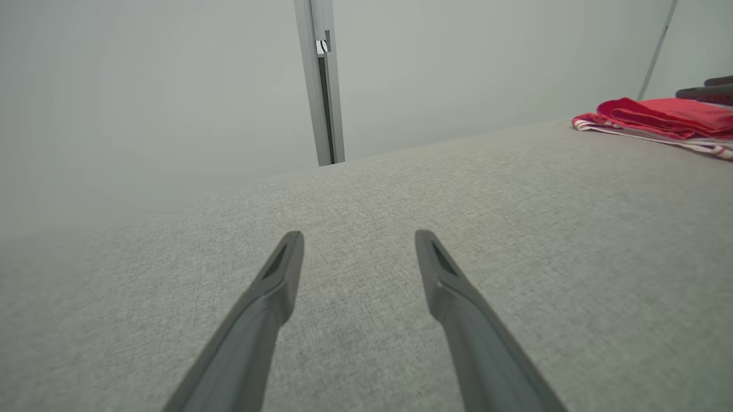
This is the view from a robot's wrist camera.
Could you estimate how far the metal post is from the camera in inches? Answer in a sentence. The range from the camera to the metal post is 23.2 inches.
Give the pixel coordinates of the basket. I can't tell, because I don't see any basket.
